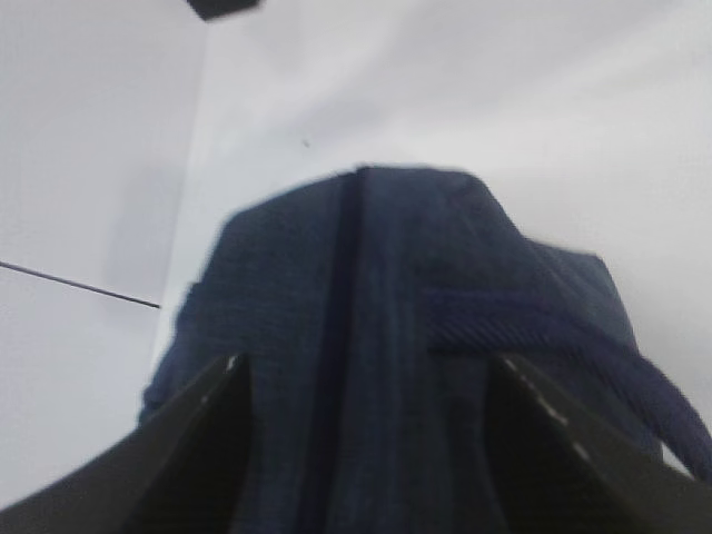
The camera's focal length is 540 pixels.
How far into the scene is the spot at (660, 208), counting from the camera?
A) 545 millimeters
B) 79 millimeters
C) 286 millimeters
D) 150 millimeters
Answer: C
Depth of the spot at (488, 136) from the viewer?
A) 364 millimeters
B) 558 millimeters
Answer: A
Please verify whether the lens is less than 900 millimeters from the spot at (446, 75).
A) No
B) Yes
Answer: B
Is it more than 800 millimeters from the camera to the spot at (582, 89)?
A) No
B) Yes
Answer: A
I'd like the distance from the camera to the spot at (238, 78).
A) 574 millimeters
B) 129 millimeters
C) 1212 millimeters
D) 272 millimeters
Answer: A
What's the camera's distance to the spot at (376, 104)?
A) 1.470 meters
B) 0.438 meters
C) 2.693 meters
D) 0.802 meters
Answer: B
